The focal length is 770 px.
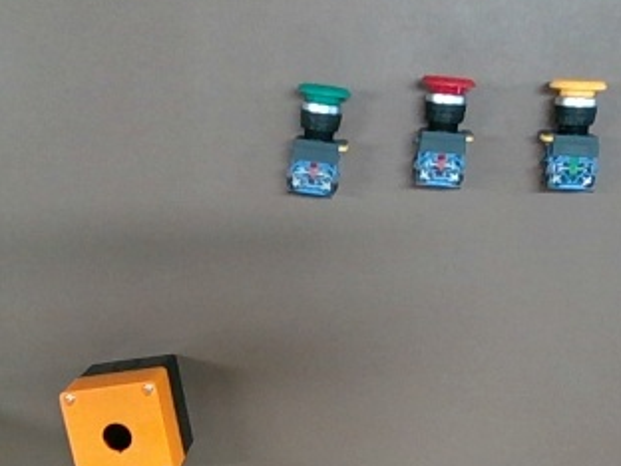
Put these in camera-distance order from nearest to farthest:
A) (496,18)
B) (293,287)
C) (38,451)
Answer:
(496,18) → (293,287) → (38,451)

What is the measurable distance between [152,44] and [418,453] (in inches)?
14.77

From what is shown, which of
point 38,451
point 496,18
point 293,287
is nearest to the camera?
point 496,18

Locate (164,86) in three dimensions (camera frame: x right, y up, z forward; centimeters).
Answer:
(-10.7, 10.7, 57.7)

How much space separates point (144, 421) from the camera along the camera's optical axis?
1.829ft

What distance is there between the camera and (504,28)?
1.805 ft

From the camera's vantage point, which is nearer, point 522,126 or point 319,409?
point 522,126

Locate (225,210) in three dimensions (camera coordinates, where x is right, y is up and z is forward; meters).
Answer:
(-0.063, 0.017, 0.589)

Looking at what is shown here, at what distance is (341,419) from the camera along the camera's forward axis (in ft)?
2.001

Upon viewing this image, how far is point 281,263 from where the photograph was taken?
1.944 feet

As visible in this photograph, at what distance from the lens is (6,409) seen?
0.631 metres

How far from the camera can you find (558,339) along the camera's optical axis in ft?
1.919

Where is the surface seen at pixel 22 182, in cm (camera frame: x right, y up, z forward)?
(-21.8, 3.8, 59.8)

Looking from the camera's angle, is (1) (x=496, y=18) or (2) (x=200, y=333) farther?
(2) (x=200, y=333)

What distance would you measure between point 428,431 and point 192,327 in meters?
0.205

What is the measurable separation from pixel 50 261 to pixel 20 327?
2.38 inches

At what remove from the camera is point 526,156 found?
1.850 feet

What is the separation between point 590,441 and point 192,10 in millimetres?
449

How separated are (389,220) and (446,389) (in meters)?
0.142

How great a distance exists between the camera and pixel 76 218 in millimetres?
600

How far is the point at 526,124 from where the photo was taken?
22.06 inches

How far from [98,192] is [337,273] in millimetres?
192
